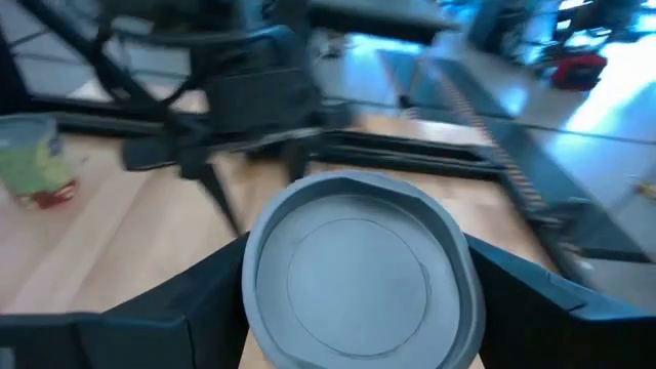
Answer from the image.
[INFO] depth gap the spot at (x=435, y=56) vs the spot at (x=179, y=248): 3.5 m.
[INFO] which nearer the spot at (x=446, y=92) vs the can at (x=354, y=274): The can at (x=354, y=274).
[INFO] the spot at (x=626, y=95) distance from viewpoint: 3.7 m.
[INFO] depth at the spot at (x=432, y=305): 0.1 m.
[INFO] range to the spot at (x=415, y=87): 3.0 m.
